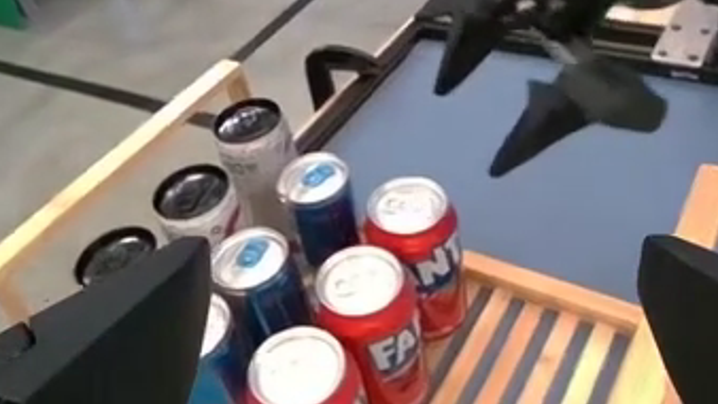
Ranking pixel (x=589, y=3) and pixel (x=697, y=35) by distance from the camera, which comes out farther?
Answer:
Pixel (x=697, y=35)
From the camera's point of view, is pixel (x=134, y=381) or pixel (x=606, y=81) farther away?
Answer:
Pixel (x=606, y=81)
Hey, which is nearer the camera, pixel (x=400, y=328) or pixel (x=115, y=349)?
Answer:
Pixel (x=115, y=349)
